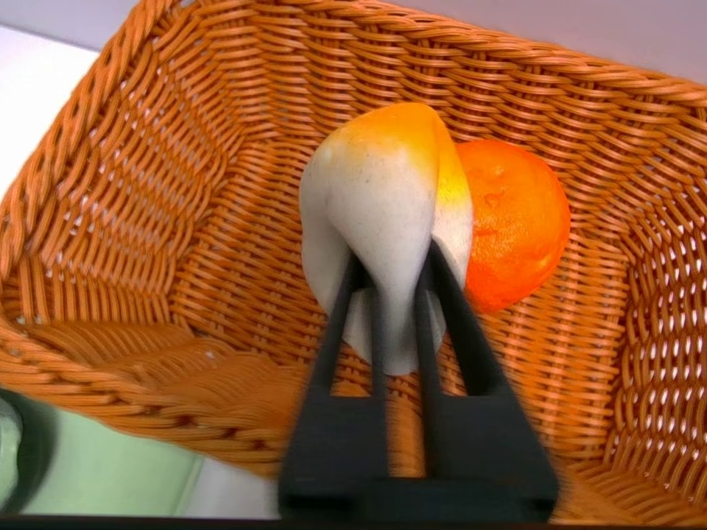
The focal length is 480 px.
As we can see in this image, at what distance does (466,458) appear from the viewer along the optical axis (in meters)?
0.064

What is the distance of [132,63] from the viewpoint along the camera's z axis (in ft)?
0.663

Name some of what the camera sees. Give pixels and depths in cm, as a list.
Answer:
- orange (514, 220): 18.0 cm

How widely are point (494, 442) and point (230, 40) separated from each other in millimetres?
231

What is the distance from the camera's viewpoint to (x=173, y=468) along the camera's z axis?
218 mm

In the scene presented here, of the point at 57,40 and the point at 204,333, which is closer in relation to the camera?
the point at 204,333

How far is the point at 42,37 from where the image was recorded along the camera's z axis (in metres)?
0.319

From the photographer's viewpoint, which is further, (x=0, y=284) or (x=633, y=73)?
(x=633, y=73)

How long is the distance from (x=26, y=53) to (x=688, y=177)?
0.397 m

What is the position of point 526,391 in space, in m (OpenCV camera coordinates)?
(0.082, 0.060, 0.225)

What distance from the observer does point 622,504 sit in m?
0.173

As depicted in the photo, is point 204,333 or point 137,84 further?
point 204,333

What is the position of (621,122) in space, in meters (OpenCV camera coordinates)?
(0.121, -0.064, 0.216)

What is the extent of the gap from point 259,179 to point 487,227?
138 mm

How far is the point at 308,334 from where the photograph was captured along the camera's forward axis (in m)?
0.233

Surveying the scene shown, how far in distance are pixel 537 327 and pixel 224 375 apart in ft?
0.500

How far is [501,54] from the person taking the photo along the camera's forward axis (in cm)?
20.8

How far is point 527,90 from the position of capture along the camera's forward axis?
216mm
